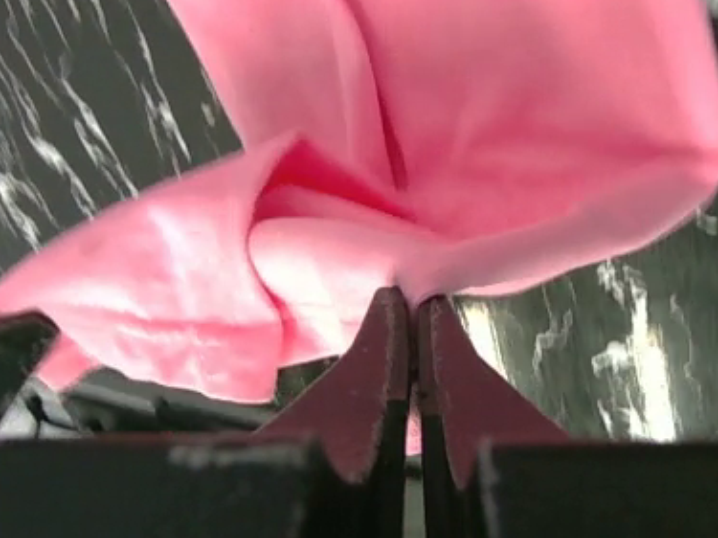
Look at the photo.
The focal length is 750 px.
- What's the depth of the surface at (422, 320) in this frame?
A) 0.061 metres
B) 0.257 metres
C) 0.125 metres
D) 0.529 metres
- C
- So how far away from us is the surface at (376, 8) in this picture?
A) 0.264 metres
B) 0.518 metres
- A
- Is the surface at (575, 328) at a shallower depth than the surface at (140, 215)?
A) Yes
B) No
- B
